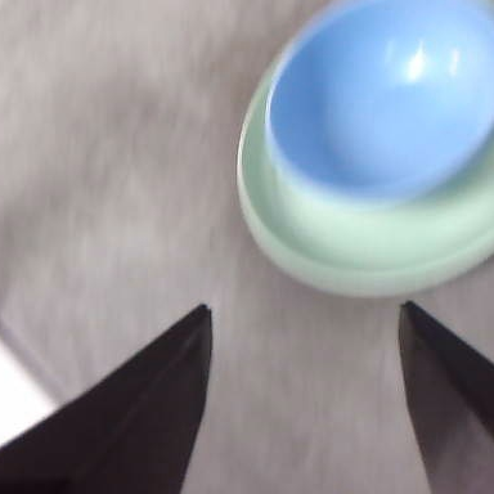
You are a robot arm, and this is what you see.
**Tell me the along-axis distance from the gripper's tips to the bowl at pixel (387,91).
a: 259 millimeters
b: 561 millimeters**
a

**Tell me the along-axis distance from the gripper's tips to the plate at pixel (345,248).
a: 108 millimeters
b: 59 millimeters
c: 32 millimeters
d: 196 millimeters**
d

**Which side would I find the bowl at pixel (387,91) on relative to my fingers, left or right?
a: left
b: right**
b

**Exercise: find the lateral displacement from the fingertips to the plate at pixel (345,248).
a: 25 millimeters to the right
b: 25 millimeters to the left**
a

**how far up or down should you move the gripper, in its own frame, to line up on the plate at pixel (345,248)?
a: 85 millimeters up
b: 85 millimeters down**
b

